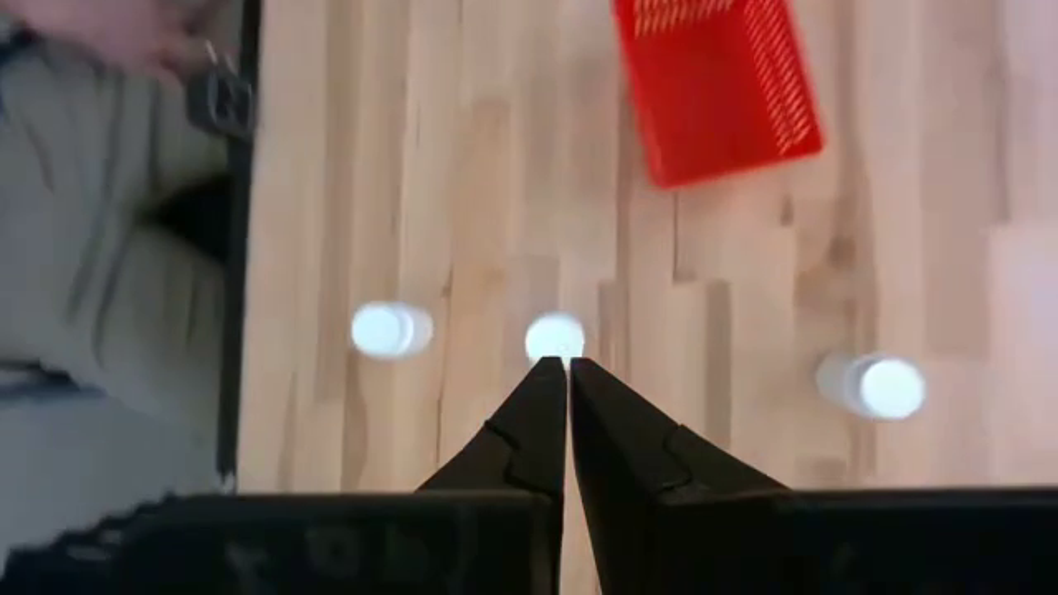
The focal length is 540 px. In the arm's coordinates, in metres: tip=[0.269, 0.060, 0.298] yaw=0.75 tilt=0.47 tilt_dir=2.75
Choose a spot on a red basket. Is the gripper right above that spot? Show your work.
Red basket: at (724, 106)
Going straight down, the gripper lands at: (624, 344)
Gap right in the image ≈ 0.077 m
Gap up in the image ≈ 0.181 m
Image right, in the arm's axes = (cos(yaw), sin(yaw)) = (cos(0.75), sin(0.75)) = (0.732, 0.682)
Image up, in the arm's axes = (-sin(yaw), cos(yaw)) = (-0.682, 0.732)
Move = gap right × image right + gap up × image up = 0.077 × (0.732, 0.682) + 0.181 × (-0.682, 0.732) = (-0.067, 0.185) m
Goal = tip + move = (0.269, 0.060) + (-0.067, 0.185) = (0.202, 0.245) m
Distance to move = √((-0.067)² + 0.185²) = 0.197 m
Lined up (within 0.02 m)? 0.197 ≥ 0.02, so no
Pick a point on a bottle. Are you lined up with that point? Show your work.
Bottle: at (390, 329)
Going straight down, the gripper lands at: (624, 344)
Gap right in the image ≈ -0.156 m
Gap up in the image ≈ 0.011 m
Image right, in the arm's axes = (cos(yaw), sin(yaw)) = (cos(0.75), sin(0.75)) = (0.732, 0.682)
Image up, in the arm's axes = (-sin(yaw), cos(yaw)) = (-0.682, 0.732)
Move = gap right × image right + gap up × image up = -0.156 × (0.732, 0.682) + 0.011 × (-0.682, 0.732) = (-0.122, -0.098) m
Goal = tip + move = (0.269, 0.060) + (-0.122, -0.098) = (0.147, -0.038) m
Distance to move = √((-0.122)² + (-0.098)²) = 0.156 m
Lined up (within 0.02 m)? 0.156 ≥ 0.02, so no
